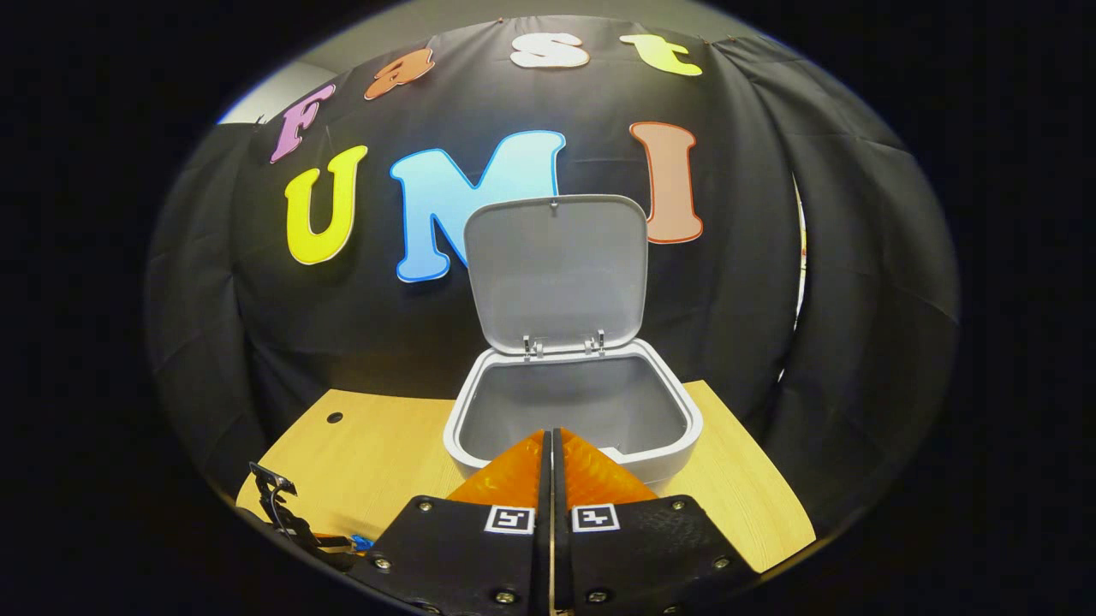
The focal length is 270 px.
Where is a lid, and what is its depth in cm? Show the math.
Pixel: (553, 246)
Endpoints: (470, 281), (645, 266)
Span in the image = √((645 − 470)² + (281 − 266)²) = 176 px
Real span ≈ 19.5 cm
Depth = focal length × real span ÷ span in the image = 270 × 19.5 ÷ 176 = 29.9 cm
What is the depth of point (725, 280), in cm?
53.0
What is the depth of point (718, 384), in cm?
60.8
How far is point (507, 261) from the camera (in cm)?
28.5
